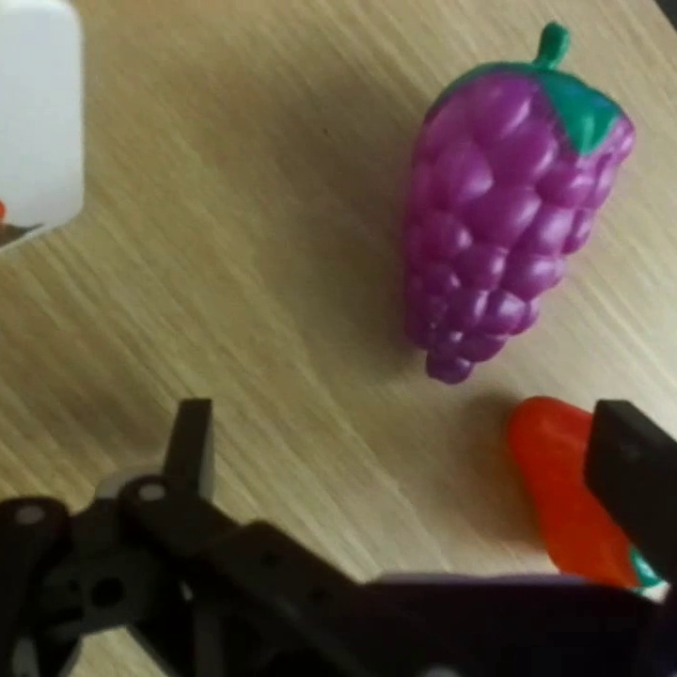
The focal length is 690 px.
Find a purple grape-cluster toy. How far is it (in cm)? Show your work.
Pixel: (524, 144)
Edges: (407, 332), (572, 76)
Apparent size = √((572 − 407)² + (332 − 76)²) = 305 px
True size ≈ 6.8 cm
Depth = focal length × true size / apparent size = 690 × 6.8 / 305 = 15.4 cm
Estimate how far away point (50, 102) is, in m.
0.095
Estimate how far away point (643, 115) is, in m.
0.209
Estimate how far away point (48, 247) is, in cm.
16.4
